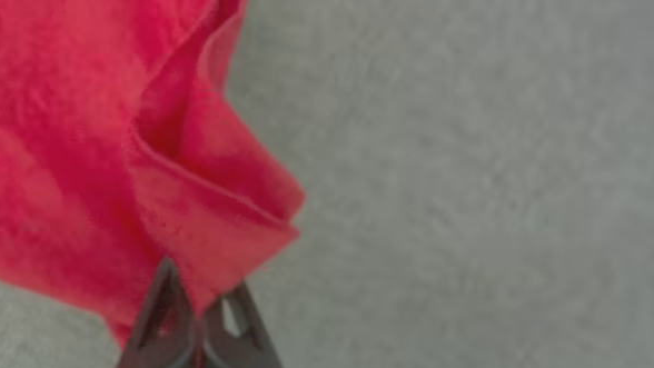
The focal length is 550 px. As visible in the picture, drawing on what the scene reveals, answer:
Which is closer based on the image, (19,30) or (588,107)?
(19,30)

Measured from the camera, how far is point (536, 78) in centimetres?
18.7

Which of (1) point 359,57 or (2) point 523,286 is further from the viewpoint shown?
(2) point 523,286

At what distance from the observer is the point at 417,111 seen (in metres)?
0.174

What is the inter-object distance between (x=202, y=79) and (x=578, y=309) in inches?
5.99

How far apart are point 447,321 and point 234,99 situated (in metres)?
0.100

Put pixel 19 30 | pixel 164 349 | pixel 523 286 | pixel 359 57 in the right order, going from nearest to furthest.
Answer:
1. pixel 164 349
2. pixel 19 30
3. pixel 359 57
4. pixel 523 286

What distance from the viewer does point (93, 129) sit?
0.445ft

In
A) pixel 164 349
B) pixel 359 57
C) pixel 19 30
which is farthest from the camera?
pixel 359 57

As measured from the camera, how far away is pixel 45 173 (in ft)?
0.441

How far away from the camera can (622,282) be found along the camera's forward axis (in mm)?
210

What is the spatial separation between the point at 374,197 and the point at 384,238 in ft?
0.044

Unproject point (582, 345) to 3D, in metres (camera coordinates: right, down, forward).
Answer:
(0.086, 0.056, 0.208)

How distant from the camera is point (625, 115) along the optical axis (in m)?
0.200

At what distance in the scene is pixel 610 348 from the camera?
0.213 m

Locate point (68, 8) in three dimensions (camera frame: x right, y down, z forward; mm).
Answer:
(-66, -46, 133)

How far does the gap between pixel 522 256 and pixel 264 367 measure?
0.453ft

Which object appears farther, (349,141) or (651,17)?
(651,17)

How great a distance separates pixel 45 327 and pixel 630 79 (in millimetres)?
197

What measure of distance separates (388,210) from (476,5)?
0.210 ft

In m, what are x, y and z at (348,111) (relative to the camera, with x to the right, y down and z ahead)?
(0.005, -0.021, 0.167)

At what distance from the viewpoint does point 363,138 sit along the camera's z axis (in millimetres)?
169

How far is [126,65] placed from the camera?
137 millimetres
